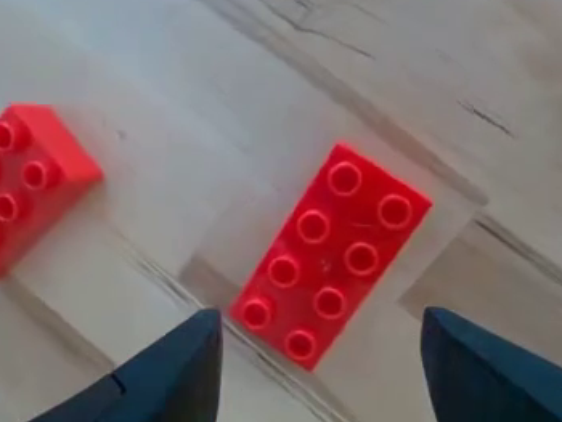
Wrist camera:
Which side of the red block at pixel 23,174 is its far side from the gripper, left or right, as the camera sees it? Answer in JSON.
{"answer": "left"}

Suppose the arm on whichever side of the frame is closer handles the red block at pixel 23,174. Is that the right-side arm? Answer in JSON.
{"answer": "no"}

